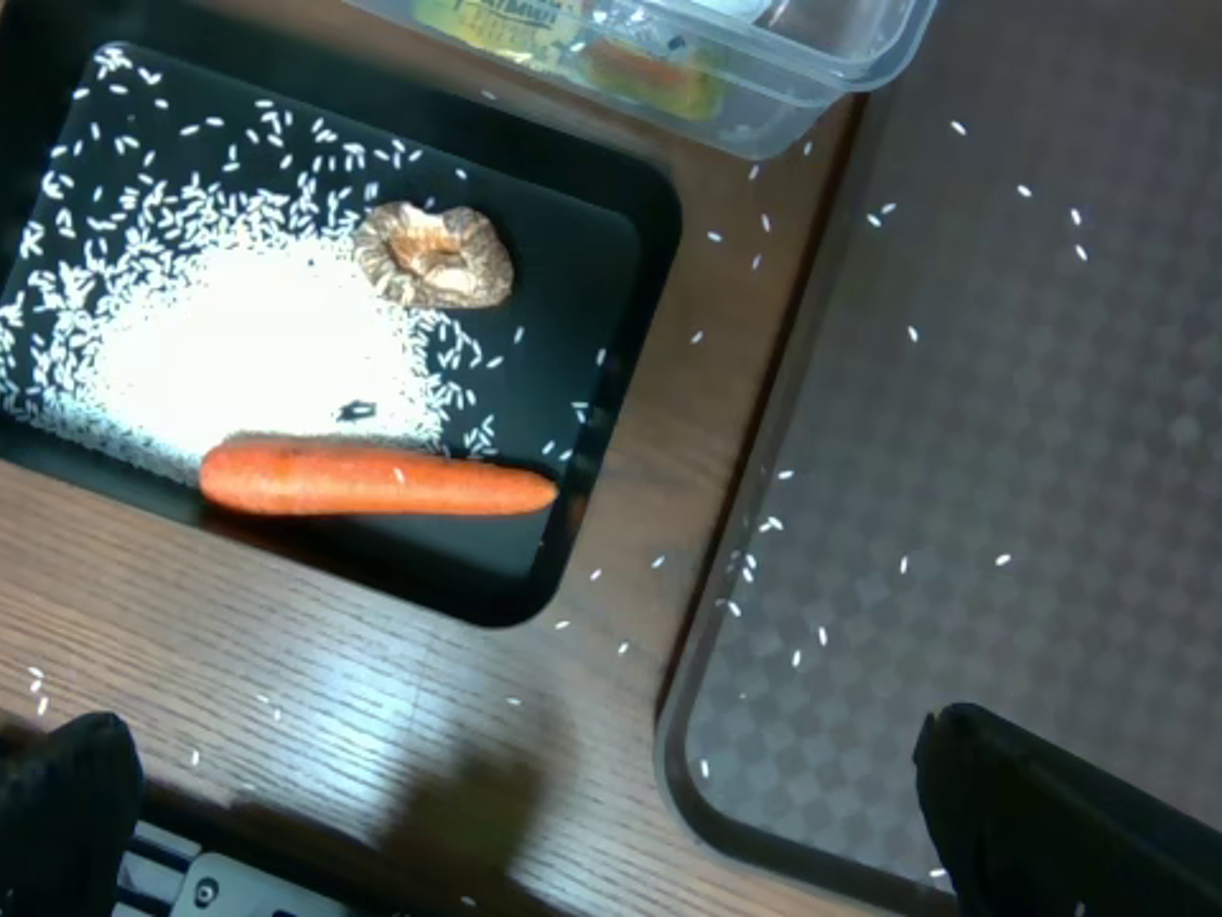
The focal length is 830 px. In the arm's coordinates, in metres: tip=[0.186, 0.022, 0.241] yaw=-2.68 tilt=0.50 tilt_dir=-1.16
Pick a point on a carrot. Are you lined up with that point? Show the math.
Carrot: at (273, 480)
Going straight down, the gripper lands at: (510, 564)
Gap right in the picture ≈ -0.092 m
Gap up in the picture ≈ 0.033 m
Picture right, in the arm's axes = (cos(yaw), sin(yaw)) = (cos(-2.68), sin(-2.68)) = (-0.895, -0.445)
Picture up, in the arm's axes = (-sin(yaw), cos(yaw)) = (0.445, -0.895)
Move = gap right × picture right + gap up × picture up = -0.092 × (-0.895, -0.445) + 0.033 × (0.445, -0.895) = (0.097, 0.011) m
New position = tip + move = (0.186, 0.022) + (0.097, 0.011) = (0.283, 0.033) m
Length of the move = √(0.097² + 0.011²) = 0.098 m
Lined up (within 0.02 m)? 0.098 ≥ 0.02, so no
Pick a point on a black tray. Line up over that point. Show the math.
Black tray: at (579, 202)
Going straight down, the gripper lands at: (510, 564)
Gap right in the picture ≈ 0.027 m
Gap up in the picture ≈ 0.153 m
Picture right, in the arm's axes = (cos(yaw), sin(yaw)) = (cos(-2.68), sin(-2.68)) = (-0.895, -0.445)
Picture up, in the arm's axes = (-sin(yaw), cos(yaw)) = (0.445, -0.895)
Move = gap right × picture right + gap up × picture up = 0.027 × (-0.895, -0.445) + 0.153 × (0.445, -0.895) = (0.044, -0.149) m
New position = tip + move = (0.186, 0.022) + (0.044, -0.149) = (0.230, -0.127) m
Length of the move = √(0.044² + (-0.149)²) = 0.155 m
Already lined up (within 0.02 m)? 0.155 ≥ 0.02, so no
